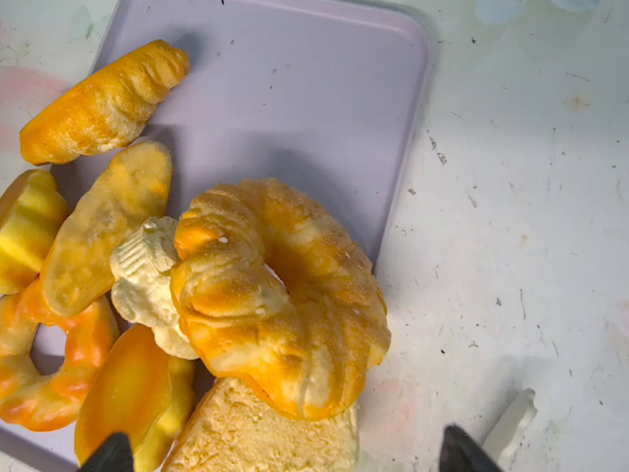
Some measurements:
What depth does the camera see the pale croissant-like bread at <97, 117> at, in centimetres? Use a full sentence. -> Relative to the camera, the pale croissant-like bread at <97, 117> sits at a depth of 30.2 cm.
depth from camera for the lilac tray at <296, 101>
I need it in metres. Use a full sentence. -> The lilac tray at <296, 101> lies at roughly 0.343 m from the camera.
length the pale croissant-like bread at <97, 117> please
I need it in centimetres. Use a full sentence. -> The overall length of the pale croissant-like bread at <97, 117> works out to 14.1 cm.
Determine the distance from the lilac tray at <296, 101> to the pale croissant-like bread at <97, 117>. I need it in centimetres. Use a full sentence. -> Measured in 3D, the distance from the lilac tray at <296, 101> to the pale croissant-like bread at <97, 117> is 14.9 cm.
